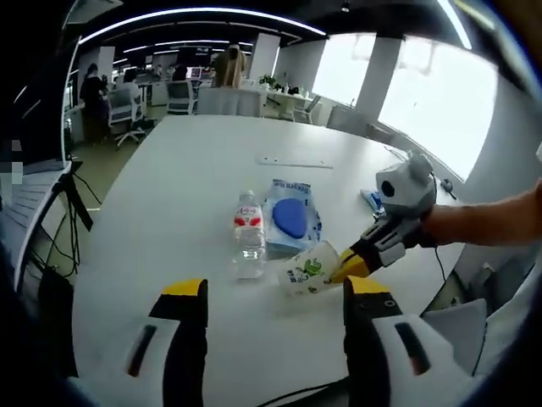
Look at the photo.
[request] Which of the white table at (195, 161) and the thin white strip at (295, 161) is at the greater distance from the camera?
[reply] The thin white strip
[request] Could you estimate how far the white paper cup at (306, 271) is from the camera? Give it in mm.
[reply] 207 mm
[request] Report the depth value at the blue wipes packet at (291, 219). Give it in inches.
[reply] 14.6 in
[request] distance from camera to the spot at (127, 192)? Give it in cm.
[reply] 32.6 cm
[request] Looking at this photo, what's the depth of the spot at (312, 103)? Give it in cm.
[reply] 266.7 cm
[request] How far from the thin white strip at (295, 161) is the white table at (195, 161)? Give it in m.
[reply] 0.337 m
